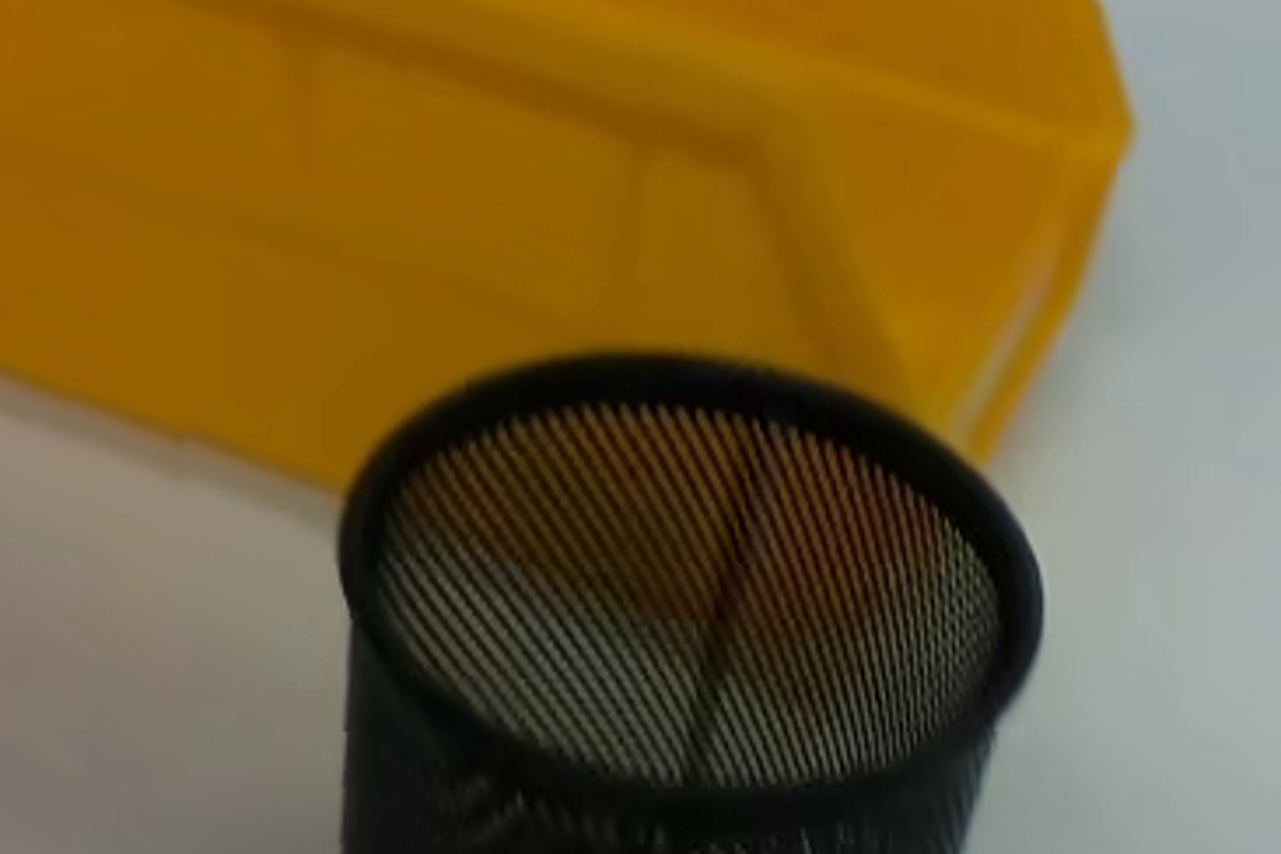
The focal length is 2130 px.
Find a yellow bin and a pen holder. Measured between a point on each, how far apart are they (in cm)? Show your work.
Yellow bin: at (372, 36), depth: about 33.6 cm
Pen holder: at (698, 621), depth: about 30.2 cm
Difference in the image plane: about 10.3 cm
Depth difference = 33.6 - 30.2 = 3.4 cm
Total distance = sqrt(difference in the image plane^2 + depth difference^2) = sqrt(10.3^2 + 3.4^2) = 10.8 cm
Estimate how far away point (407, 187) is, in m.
0.352
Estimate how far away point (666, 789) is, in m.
0.218
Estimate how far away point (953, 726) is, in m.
0.231
